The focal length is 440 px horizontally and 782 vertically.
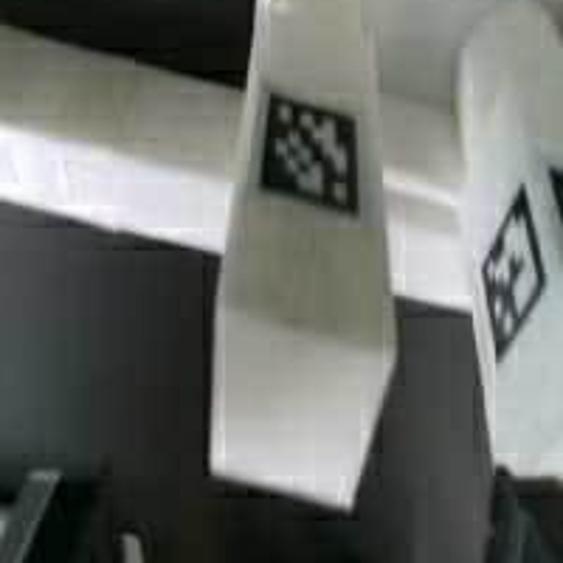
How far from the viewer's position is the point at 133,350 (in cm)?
24.9

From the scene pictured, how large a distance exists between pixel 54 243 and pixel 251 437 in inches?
6.62

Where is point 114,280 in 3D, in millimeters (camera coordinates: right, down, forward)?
(-85, 0, 224)

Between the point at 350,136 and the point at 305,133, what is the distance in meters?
0.010

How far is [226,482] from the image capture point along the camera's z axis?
309mm

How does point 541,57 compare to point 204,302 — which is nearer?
point 541,57

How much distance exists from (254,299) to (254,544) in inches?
11.72

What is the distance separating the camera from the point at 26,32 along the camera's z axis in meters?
0.163

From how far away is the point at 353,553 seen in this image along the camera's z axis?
341 mm

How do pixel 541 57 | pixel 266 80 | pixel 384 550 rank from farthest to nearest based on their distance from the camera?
pixel 384 550
pixel 541 57
pixel 266 80

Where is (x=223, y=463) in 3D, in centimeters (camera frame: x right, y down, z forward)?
(-1.2, 2.1, 9.1)

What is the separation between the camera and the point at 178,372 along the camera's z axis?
0.839 ft

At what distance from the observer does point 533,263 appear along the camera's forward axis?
106 mm

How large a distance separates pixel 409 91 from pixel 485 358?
0.063 meters

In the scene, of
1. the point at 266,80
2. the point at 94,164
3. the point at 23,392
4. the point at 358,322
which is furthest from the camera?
the point at 23,392

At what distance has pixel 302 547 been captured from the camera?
344 millimetres

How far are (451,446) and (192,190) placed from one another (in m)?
0.190

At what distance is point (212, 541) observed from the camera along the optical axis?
1.156 ft

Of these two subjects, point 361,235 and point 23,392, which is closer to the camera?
point 361,235

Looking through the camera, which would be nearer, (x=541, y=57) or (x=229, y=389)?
(x=229, y=389)

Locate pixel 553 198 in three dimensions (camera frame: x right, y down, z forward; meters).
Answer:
(0.064, -0.011, 0.106)

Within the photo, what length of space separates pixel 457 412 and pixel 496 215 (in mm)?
144

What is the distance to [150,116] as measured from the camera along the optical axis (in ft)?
0.509
